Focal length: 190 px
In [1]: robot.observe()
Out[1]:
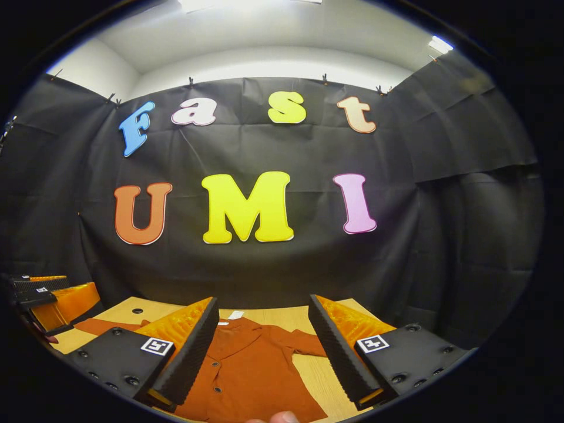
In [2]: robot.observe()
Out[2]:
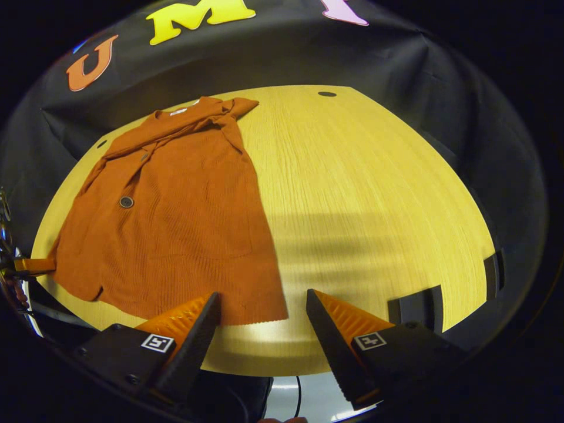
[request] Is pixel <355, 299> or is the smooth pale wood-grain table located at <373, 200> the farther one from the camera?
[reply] smooth pale wood-grain table located at <373, 200>
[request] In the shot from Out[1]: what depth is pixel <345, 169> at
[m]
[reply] 0.884
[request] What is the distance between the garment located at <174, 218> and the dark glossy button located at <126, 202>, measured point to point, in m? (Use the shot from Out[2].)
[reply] 0.113
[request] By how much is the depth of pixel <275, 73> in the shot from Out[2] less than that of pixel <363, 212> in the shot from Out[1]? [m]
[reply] 0.355
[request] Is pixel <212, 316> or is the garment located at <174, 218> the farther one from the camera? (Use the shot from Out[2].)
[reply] garment located at <174, 218>
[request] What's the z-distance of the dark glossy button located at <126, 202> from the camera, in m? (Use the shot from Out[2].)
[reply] 0.218
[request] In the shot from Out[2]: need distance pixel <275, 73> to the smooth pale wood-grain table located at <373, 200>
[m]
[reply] 0.622
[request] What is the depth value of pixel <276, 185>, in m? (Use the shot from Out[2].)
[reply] 0.229
